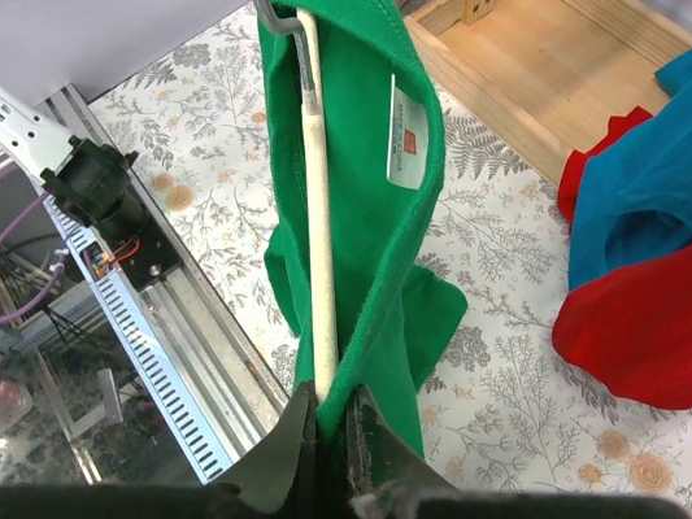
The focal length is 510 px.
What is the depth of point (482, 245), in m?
0.61
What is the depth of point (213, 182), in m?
0.70
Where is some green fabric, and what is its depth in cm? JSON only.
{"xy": [373, 234], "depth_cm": 17.4}
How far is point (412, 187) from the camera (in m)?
0.16
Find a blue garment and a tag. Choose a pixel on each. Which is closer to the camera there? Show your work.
Blue garment: pixel (664, 187), depth ≈ 32.9 cm
Tag: pixel (407, 123), depth ≈ 16.0 cm
Compare the depths: 16.0 < 32.9
Answer: tag
